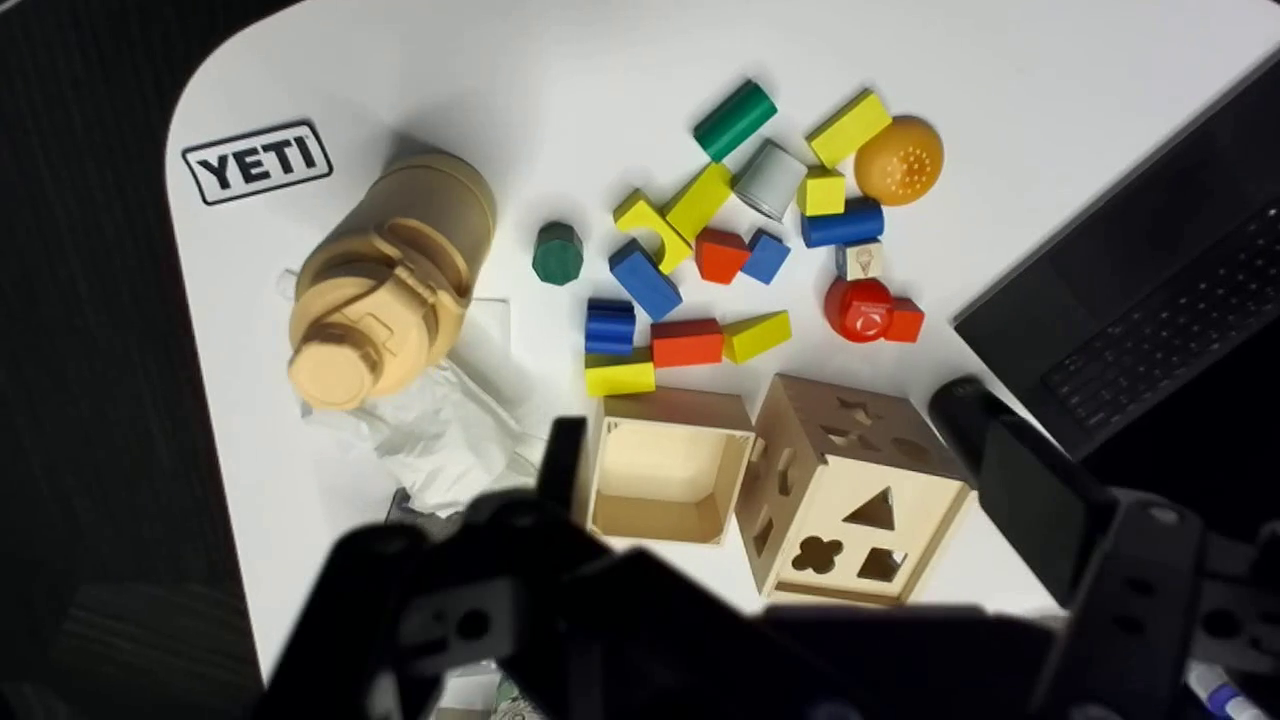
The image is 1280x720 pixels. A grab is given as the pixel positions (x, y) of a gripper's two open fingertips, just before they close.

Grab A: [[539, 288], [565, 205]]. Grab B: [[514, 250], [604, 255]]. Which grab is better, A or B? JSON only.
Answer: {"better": "A", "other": "blocked"}

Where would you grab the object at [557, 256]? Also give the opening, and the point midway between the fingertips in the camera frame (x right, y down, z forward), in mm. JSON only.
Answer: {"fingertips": [[556, 206], [570, 291]], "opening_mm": 74, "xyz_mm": [-68, -94, 606]}

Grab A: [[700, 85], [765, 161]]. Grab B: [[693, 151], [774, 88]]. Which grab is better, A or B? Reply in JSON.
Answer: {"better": "B", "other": "blocked"}

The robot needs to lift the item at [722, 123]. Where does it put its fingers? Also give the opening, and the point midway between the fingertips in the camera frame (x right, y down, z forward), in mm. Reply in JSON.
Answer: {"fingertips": [[685, 141], [783, 106]], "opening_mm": 79, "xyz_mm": [68, -186, 569]}

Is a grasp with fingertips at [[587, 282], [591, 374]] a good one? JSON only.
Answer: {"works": false, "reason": "blocked"}

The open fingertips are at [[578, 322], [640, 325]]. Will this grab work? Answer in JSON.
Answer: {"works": true}

